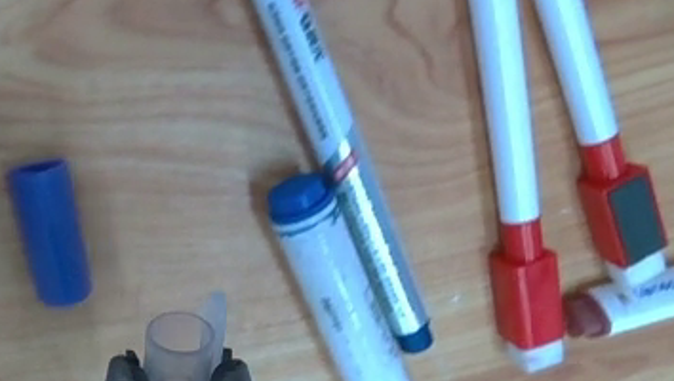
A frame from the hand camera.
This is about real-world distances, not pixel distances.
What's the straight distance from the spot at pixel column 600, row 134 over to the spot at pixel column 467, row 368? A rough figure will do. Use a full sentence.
The actual distance between the spot at pixel column 600, row 134 and the spot at pixel column 467, row 368 is close to 67mm.
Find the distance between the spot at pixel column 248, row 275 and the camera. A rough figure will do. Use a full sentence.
Measured from the camera, the spot at pixel column 248, row 275 is 194mm away.
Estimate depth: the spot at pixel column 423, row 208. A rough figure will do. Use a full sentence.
The camera sees the spot at pixel column 423, row 208 at a depth of 207mm.
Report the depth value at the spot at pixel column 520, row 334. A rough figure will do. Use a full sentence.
The distance between the lens and the spot at pixel column 520, row 334 is 214mm.
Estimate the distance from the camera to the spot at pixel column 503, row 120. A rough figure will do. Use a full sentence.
The spot at pixel column 503, row 120 has a depth from the camera of 200mm.
